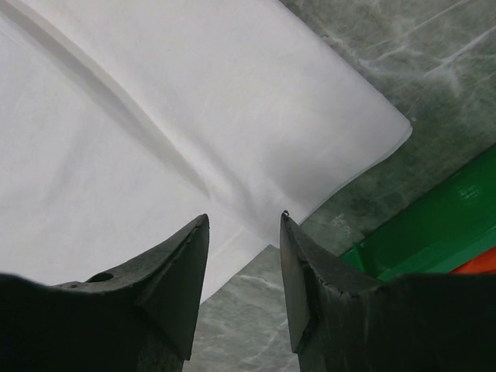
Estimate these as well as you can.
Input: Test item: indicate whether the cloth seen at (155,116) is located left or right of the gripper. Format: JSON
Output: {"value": "left"}
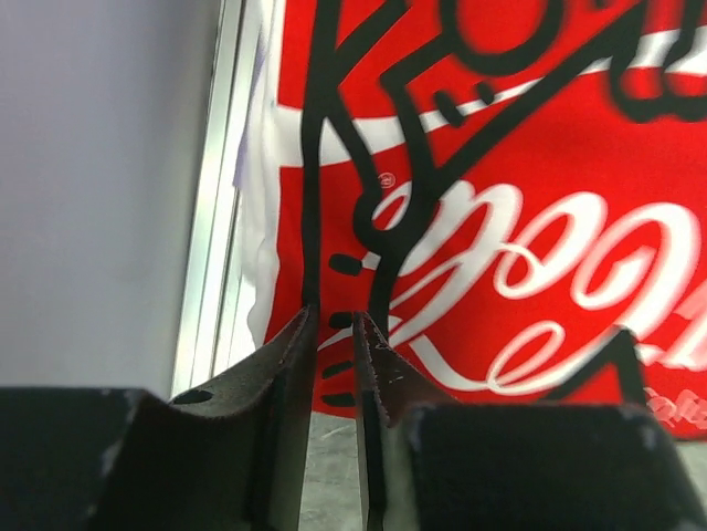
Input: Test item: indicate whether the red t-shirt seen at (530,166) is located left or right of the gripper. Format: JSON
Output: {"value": "right"}
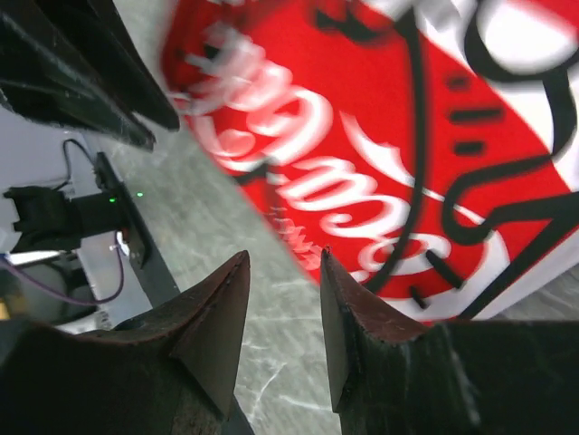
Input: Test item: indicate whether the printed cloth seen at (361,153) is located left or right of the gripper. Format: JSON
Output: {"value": "right"}
